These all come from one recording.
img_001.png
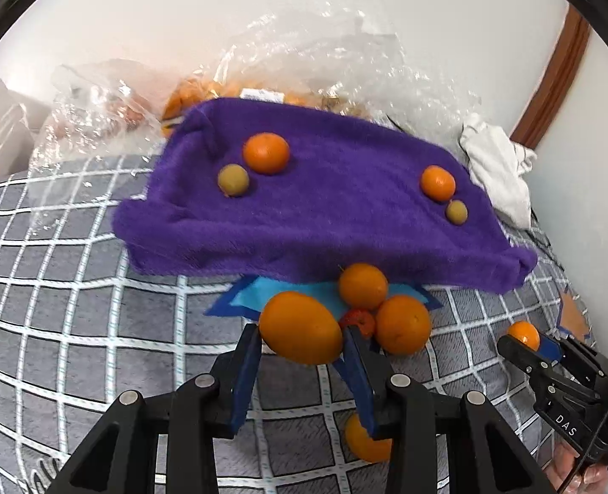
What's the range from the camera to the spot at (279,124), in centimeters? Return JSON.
{"answer_cm": 27.6}
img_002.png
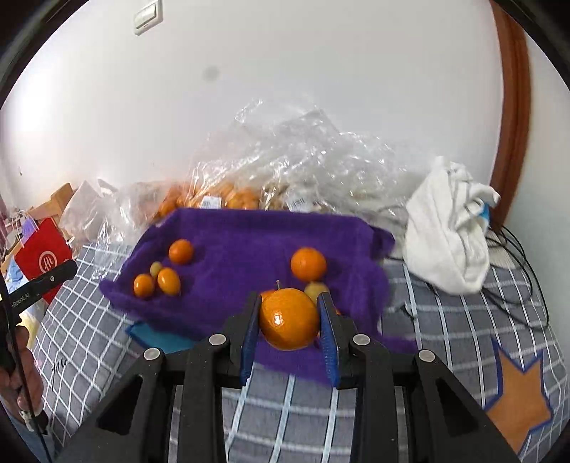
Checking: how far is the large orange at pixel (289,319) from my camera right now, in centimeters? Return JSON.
{"answer_cm": 9.7}
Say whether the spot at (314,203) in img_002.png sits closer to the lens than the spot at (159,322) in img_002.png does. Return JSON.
{"answer": false}
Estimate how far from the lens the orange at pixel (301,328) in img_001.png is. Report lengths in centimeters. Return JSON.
{"answer_cm": 10.4}
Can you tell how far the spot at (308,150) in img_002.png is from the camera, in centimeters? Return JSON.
{"answer_cm": 37.1}
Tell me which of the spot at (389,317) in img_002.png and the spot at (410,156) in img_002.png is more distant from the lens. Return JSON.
{"answer": "spot at (410,156) in img_002.png"}
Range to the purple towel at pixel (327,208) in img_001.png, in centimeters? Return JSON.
{"answer_cm": 22.1}
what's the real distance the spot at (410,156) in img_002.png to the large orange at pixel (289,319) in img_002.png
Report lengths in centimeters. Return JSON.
{"answer_cm": 37.3}
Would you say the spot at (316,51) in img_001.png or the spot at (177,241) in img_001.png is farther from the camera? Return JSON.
{"answer": "spot at (316,51) in img_001.png"}
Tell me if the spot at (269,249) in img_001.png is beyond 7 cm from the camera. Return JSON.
{"answer": true}
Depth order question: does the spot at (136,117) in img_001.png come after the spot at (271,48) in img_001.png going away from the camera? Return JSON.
{"answer": false}
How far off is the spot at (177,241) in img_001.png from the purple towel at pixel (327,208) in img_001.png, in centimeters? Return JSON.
{"answer_cm": 13.0}
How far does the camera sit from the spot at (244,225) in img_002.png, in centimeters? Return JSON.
{"answer_cm": 34.8}
